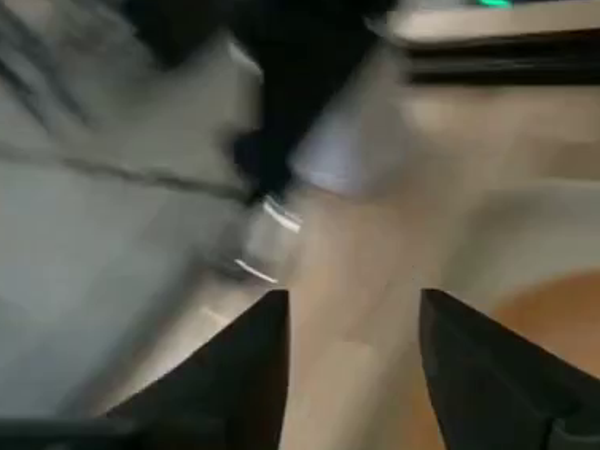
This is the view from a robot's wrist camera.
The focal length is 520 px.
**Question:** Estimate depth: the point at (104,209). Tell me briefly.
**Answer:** The depth of the point at (104,209) is 251.2 cm.

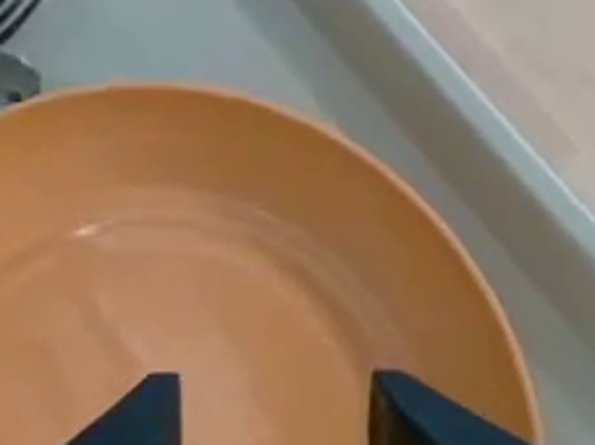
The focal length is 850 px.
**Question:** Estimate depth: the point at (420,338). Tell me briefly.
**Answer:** The depth of the point at (420,338) is 25.5 cm.

